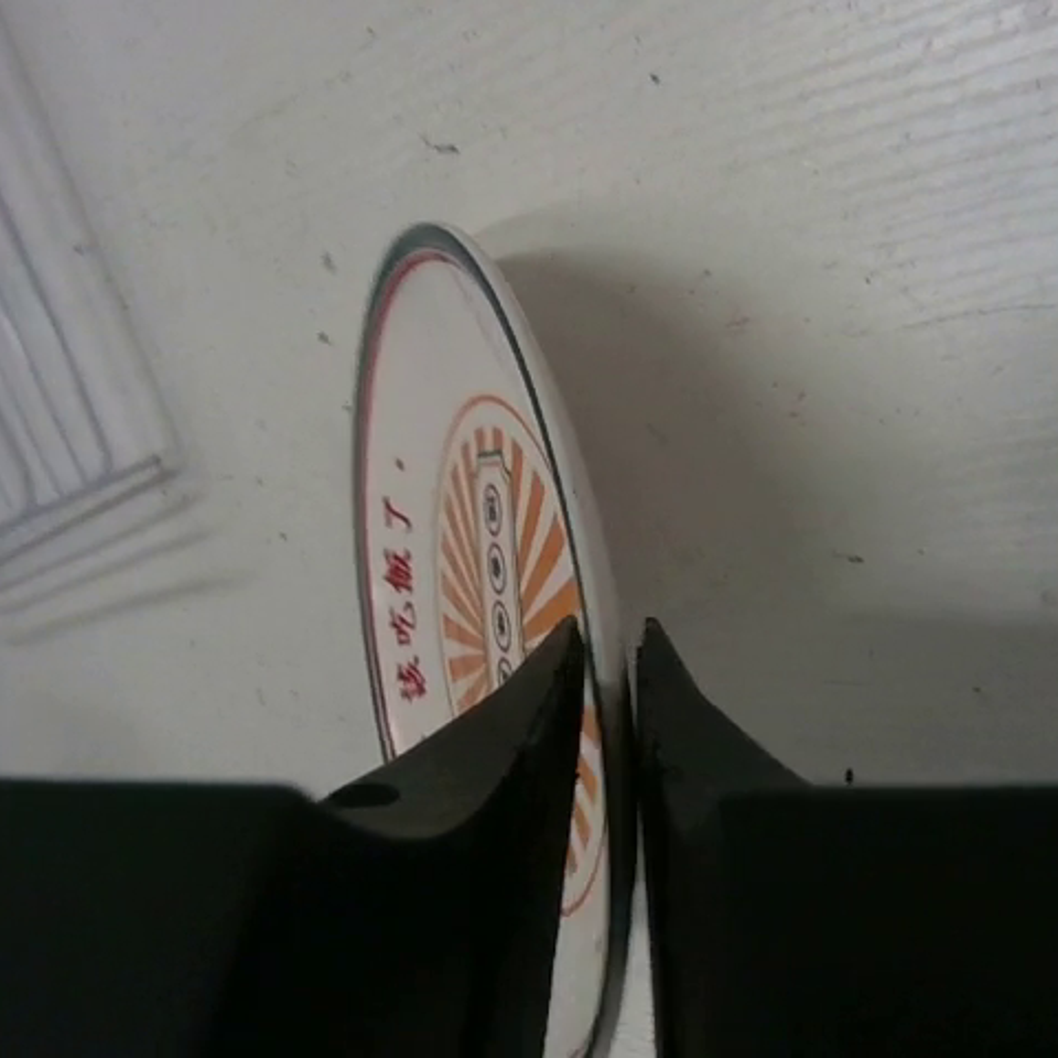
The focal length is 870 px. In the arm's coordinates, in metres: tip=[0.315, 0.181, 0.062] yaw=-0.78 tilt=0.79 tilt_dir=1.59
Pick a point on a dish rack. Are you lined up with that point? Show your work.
Dish rack: at (56, 424)
Where the gripper would land, going straight down: (751, 553)
Offset right in the picture ~ -0.342 m
Offset up in the picture ~ -0.019 m, ignoring height (the point only appears above the landing spot because of the viewpoint)
Picture right, in the arm's axes = (cos(yaw), sin(yaw)) = (cos(-0.78), sin(-0.78)) = (0.711, -0.703)
Picture up, in the arm's axes = (-sin(yaw), cos(yaw)) = (0.703, 0.711)
Move = offset right * picture right + offset up * picture up = -0.342 * (0.711, -0.703) + (-0.019) * (0.703, 0.711) = (-0.257, 0.227) m
New position = tip + move = (0.315, 0.181) + (-0.257, 0.227) = (0.058, 0.408) m
Distance to move = sqrt((-0.257)**2 + 0.227**2) = 0.343 m
Lined up (within 0.02 m)? 0.343 >= 0.02, so no
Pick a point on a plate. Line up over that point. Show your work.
Plate: at (481, 549)
Where the gripper would land, going straight down: (751, 553)
Offset right in the picture ~ -0.065 m
Offset up in the picture ~ -0.010 m
Picture right, in the arm's axes = (cos(yaw), sin(yaw)) = (cos(-0.78), sin(-0.78)) = (0.711, -0.703)
Picture up, in the arm's axes = (-sin(yaw), cos(yaw)) = (0.703, 0.711)
Move = offset right * picture right + offset up * picture up = -0.065 * (0.711, -0.703) + (-0.010) * (0.703, 0.711) = (-0.053, 0.039) m
New position = tip + move = (0.315, 0.181) + (-0.053, 0.039) = (0.262, 0.220) m
Distance to move = sqrt((-0.053)**2 + 0.039**2) = 0.066 m
Lined up before the move (within 0.02 m)? 0.066 >= 0.02, so no
